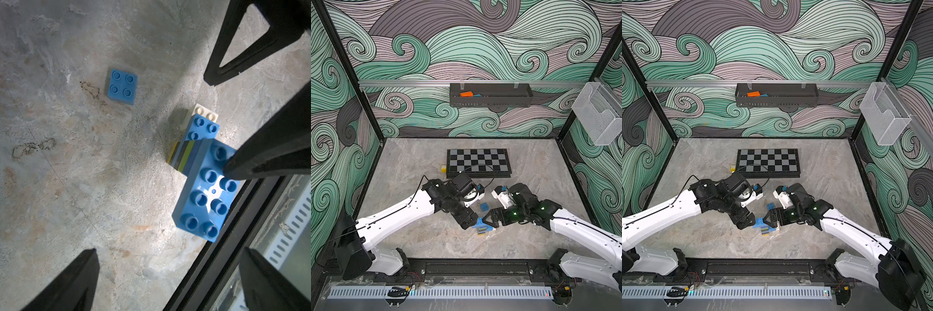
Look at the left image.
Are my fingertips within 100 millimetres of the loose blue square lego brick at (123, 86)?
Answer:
no
